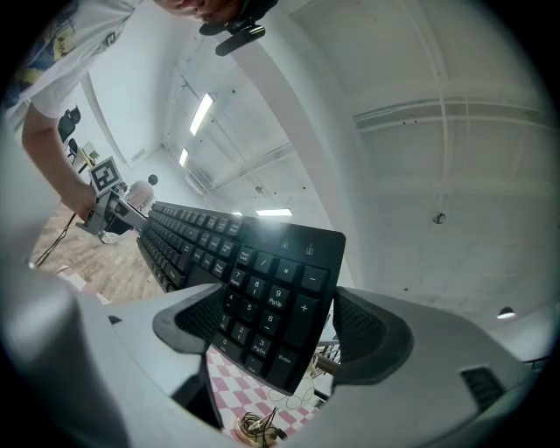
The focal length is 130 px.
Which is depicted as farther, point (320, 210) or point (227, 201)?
point (227, 201)

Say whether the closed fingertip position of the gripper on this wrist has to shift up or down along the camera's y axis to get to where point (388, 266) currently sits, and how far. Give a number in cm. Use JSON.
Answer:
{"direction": "down", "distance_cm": 123.7}

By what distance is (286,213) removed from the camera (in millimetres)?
2919

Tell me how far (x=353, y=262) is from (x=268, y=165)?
283.5cm

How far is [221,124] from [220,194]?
3480 mm

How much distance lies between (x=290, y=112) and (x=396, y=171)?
6.868 ft

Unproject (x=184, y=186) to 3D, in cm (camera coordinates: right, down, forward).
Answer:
(-411.3, -156.8, 500.1)

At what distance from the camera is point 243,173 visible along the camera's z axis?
3685 mm

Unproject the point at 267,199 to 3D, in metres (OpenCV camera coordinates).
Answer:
(-0.361, -0.781, 4.342)

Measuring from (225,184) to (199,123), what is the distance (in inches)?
106.94

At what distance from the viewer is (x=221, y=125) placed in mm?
2586

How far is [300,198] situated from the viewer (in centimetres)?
355.6

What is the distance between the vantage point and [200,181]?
4.99m

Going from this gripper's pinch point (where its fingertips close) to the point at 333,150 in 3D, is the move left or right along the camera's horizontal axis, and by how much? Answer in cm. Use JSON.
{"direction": "right", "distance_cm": 46.0}

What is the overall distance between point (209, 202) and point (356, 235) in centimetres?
595.3

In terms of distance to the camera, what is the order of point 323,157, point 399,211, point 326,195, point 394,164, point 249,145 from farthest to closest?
point 249,145 > point 399,211 > point 394,164 > point 326,195 > point 323,157

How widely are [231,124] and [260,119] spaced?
0.80m

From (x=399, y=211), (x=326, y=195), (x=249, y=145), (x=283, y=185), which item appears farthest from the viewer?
(x=283, y=185)

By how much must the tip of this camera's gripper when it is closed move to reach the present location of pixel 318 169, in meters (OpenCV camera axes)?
(0.331, -0.477, 0.882)

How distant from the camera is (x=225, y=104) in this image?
6.891 ft

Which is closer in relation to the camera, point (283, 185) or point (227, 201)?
point (283, 185)

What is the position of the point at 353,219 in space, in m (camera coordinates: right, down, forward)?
(0.804, -0.036, 1.296)

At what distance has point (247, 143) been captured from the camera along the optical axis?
272.9cm

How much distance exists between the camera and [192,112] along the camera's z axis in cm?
248.6

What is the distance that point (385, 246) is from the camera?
2.96 metres

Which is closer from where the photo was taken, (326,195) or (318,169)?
(318,169)

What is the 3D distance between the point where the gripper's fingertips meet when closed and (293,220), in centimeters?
454.2
